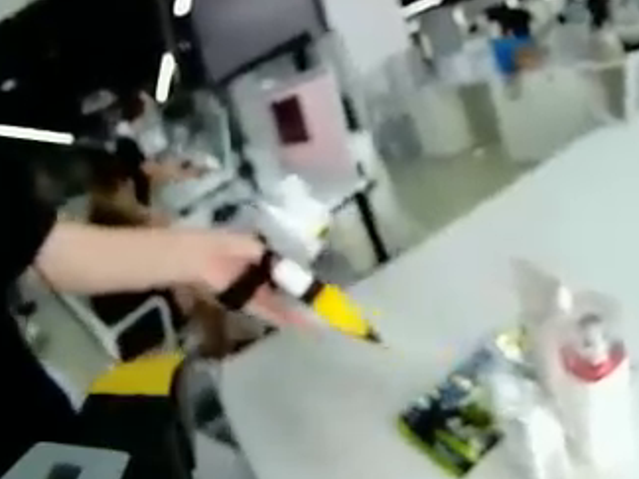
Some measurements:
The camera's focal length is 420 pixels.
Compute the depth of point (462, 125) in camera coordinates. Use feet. 11.5 ft
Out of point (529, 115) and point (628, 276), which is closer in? point (628, 276)
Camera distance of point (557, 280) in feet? 0.8 ft
